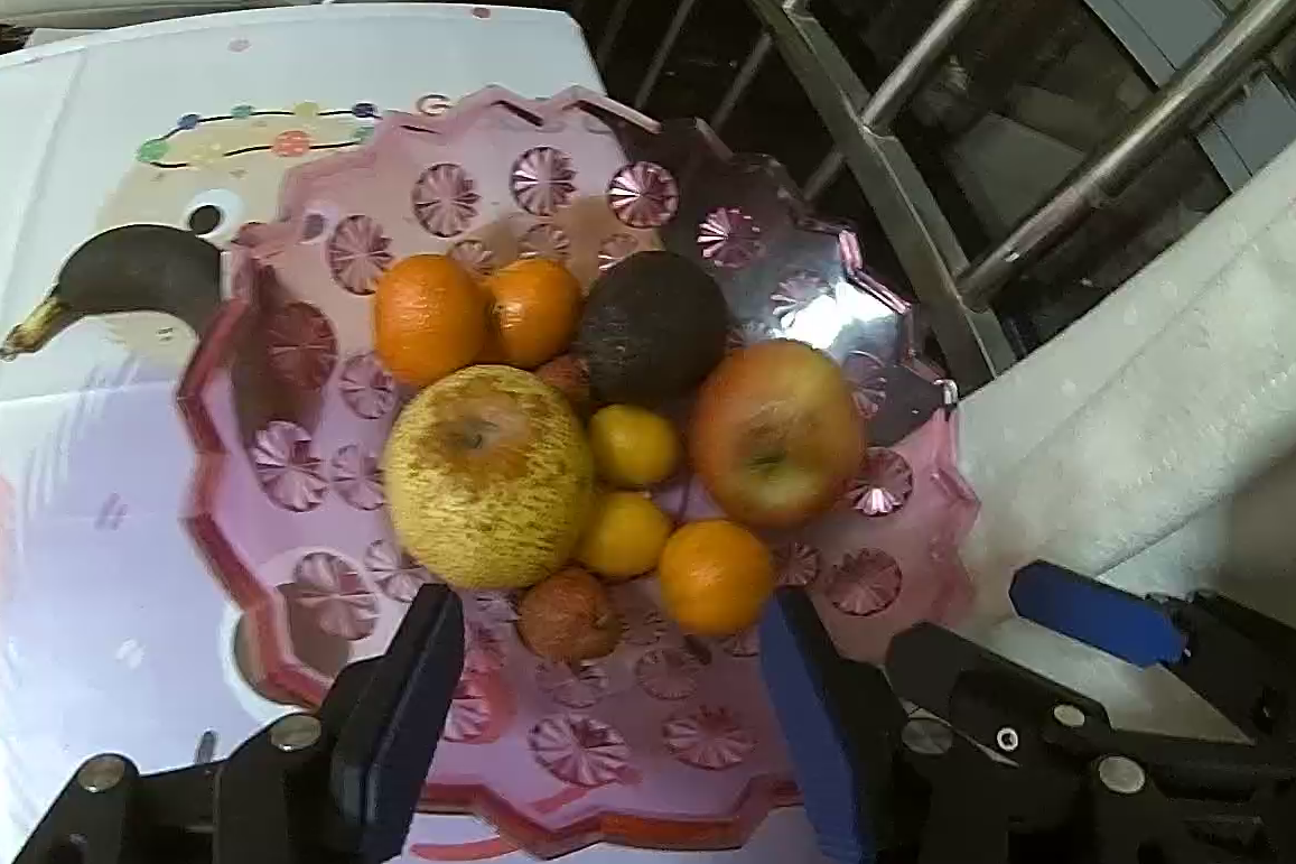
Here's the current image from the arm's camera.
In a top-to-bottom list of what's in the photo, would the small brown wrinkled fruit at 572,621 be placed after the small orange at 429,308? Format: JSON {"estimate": "yes"}
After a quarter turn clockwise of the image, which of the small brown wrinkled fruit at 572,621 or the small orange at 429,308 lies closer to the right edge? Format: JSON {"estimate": "the small orange"}
